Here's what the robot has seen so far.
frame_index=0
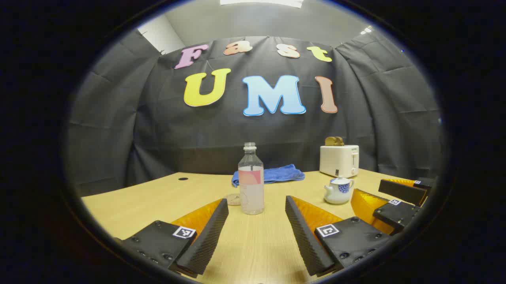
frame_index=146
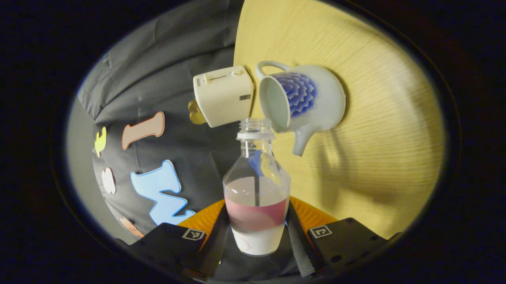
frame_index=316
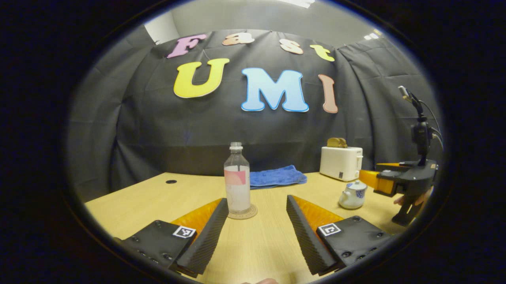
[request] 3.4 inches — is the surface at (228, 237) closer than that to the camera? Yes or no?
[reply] no
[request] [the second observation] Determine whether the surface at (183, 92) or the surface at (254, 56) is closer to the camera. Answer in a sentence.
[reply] It's the surface at (254, 56).
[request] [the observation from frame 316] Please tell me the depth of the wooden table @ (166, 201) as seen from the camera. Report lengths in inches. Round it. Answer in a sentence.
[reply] I'd say 12 inches.
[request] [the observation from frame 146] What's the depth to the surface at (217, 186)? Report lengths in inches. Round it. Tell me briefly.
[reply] About 19 inches from the camera.
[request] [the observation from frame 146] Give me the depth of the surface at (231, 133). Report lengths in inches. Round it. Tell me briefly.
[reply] 21 inches, roughly.
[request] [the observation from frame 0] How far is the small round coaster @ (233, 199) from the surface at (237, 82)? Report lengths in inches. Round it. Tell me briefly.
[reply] Best guess: 30 inches.
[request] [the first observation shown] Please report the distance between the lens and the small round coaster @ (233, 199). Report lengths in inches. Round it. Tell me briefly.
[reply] Around 15 inches.
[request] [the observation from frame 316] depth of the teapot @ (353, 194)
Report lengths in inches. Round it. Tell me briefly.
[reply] Roughly 9 inches.
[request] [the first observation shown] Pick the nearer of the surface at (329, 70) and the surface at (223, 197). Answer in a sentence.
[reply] The closer one is the surface at (223, 197).
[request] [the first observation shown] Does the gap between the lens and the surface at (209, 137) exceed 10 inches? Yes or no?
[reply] yes
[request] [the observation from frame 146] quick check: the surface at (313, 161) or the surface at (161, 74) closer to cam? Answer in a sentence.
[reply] The surface at (313, 161) is closer.
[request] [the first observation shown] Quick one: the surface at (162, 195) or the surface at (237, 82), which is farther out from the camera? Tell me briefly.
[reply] The surface at (237, 82), I'd say.
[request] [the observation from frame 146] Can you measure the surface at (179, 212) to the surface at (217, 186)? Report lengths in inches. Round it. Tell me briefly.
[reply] About 10 inches, straight-line.
